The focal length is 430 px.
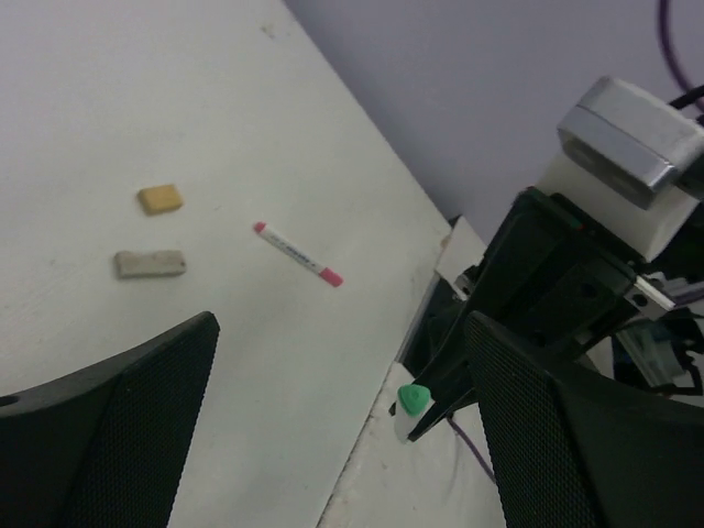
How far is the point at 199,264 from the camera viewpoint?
1.315 ft

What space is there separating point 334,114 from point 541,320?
557 mm

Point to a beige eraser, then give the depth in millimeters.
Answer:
(150, 264), 358 millimeters

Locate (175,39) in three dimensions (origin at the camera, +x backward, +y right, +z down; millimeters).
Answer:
(-494, -214, -266)

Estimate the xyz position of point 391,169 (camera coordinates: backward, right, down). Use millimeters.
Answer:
(-724, 54, -164)

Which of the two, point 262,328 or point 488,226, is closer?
point 262,328

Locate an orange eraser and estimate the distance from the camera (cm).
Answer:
[161,198], 38.6 cm

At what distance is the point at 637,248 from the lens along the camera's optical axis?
183mm

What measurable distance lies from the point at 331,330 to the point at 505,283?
30.8 cm

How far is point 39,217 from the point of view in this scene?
0.321 meters

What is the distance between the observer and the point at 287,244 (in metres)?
0.479

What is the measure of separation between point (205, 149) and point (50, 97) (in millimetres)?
140

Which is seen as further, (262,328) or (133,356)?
(262,328)

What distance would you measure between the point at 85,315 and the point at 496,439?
1.032 feet

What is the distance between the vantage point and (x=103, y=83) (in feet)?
1.328

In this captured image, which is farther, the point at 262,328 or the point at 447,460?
the point at 447,460

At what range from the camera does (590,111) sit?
14.6 centimetres

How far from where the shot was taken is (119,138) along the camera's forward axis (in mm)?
394

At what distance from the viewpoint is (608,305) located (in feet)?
0.575
